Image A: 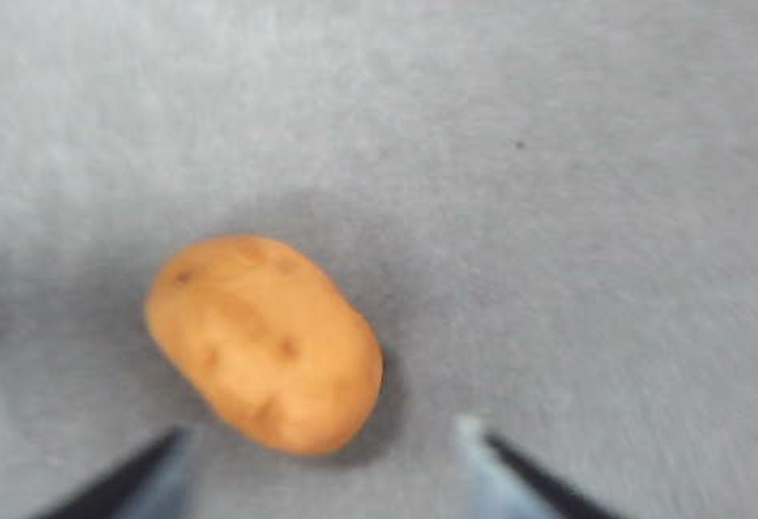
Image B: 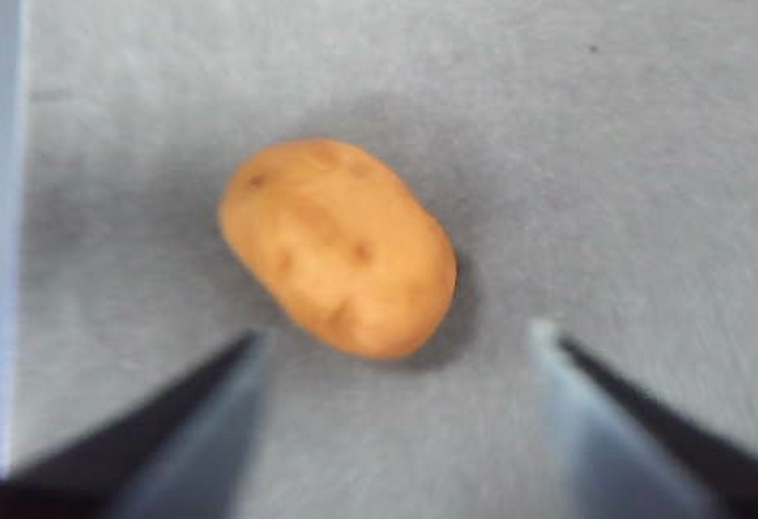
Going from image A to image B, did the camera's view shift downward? yes
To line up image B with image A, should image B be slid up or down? down
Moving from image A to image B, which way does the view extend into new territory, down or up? down
